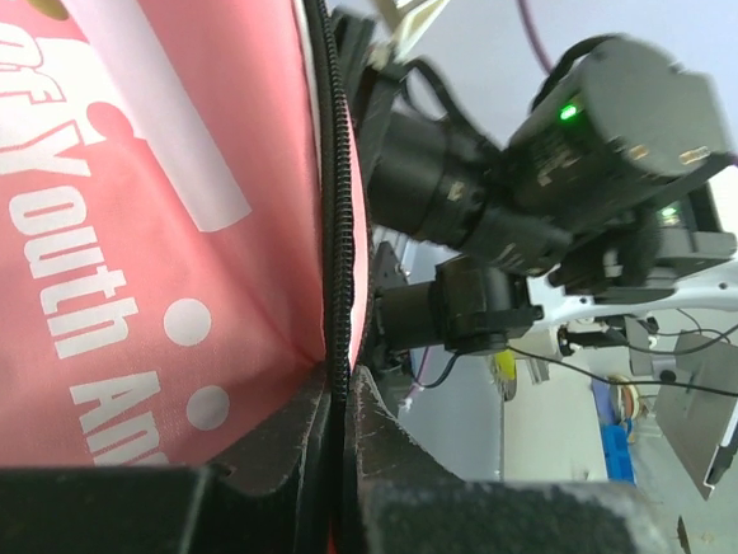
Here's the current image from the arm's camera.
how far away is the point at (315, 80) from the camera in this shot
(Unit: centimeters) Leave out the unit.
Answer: 12.4
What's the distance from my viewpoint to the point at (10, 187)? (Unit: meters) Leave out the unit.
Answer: 0.114
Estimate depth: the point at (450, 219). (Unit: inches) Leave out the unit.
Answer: 9.1
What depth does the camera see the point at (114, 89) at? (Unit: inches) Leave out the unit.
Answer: 5.1
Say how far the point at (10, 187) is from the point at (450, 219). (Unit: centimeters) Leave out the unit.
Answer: 16.9
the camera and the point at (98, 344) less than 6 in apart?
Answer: yes
